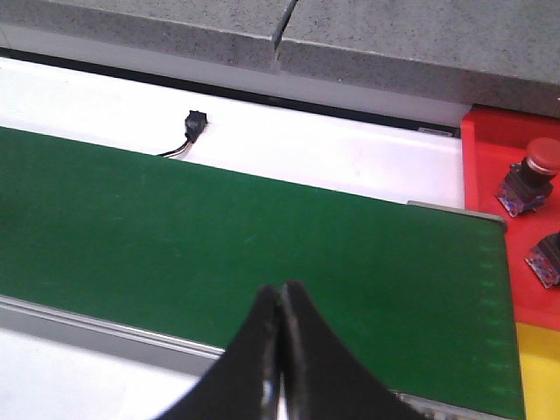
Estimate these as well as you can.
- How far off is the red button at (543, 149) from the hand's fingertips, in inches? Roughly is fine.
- 14 inches
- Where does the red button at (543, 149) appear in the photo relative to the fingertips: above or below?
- above
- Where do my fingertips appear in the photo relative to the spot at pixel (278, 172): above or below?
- below
